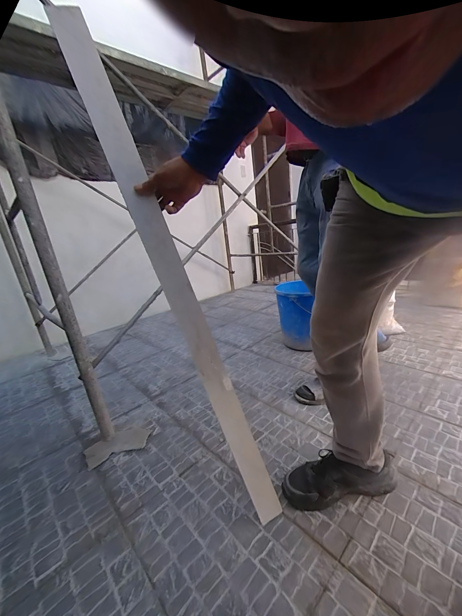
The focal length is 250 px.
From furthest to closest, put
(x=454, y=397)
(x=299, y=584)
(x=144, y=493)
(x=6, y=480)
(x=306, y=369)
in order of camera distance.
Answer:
1. (x=306, y=369)
2. (x=454, y=397)
3. (x=6, y=480)
4. (x=144, y=493)
5. (x=299, y=584)

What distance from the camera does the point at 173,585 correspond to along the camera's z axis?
0.509m

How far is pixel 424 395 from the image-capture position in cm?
97.6

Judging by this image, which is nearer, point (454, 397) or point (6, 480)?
point (6, 480)

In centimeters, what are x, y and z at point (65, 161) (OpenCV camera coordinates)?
(-123.8, -108.7, 204.5)

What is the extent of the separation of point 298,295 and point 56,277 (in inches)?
40.80

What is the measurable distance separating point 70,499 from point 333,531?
73.7 cm

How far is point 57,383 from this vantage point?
1.430 metres

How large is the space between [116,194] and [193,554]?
2518 millimetres

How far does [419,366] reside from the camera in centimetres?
117.0

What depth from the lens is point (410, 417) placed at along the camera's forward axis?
867 mm

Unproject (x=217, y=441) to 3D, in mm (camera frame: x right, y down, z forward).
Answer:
(-42, 476, 872)

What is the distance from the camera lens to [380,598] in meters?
0.444

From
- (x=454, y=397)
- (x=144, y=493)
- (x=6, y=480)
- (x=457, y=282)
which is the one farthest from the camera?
(x=457, y=282)

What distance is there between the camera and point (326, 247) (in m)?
0.514

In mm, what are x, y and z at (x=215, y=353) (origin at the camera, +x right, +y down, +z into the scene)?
(-33, 110, 587)

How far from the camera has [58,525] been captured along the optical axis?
664 millimetres

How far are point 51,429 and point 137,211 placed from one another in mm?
1048

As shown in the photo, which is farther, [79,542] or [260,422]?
[260,422]

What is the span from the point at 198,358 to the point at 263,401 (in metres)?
0.617

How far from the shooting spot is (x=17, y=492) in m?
0.789

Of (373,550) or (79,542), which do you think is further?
(79,542)

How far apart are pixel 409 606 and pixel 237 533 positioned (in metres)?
0.353
